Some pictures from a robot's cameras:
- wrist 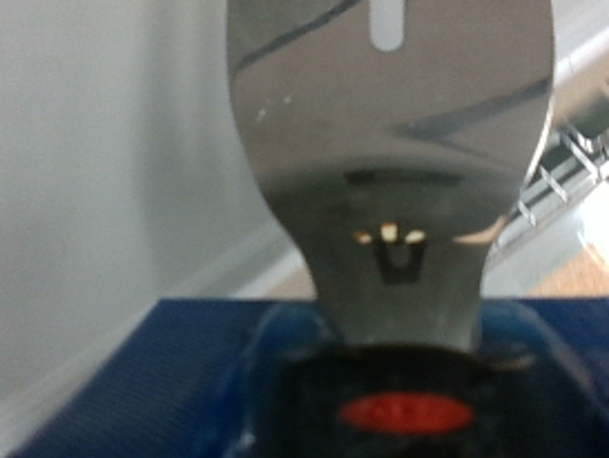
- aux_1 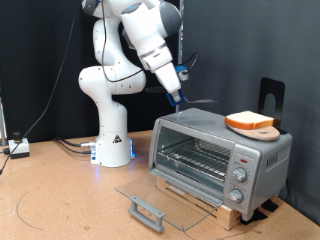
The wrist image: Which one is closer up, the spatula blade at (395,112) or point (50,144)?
spatula blade at (395,112)
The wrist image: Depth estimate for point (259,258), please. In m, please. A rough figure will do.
0.16
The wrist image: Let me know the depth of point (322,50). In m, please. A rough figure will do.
0.10
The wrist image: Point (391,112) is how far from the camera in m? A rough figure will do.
0.10
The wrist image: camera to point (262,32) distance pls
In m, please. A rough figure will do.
0.10
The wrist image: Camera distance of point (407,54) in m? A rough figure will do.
0.10
